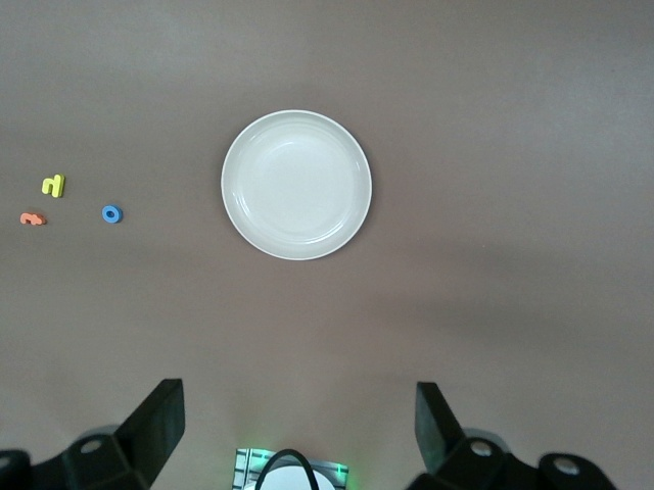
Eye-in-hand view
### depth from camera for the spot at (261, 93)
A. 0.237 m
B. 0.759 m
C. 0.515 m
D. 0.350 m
C. 0.515 m

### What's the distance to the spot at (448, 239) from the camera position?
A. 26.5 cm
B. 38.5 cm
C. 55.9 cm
C. 55.9 cm

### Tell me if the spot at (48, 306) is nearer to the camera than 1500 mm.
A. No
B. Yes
B. Yes

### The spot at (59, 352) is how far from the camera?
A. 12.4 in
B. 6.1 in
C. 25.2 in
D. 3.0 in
C. 25.2 in

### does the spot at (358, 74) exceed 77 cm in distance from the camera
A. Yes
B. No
B. No

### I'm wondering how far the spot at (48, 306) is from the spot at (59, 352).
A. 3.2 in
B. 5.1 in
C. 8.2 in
A. 3.2 in

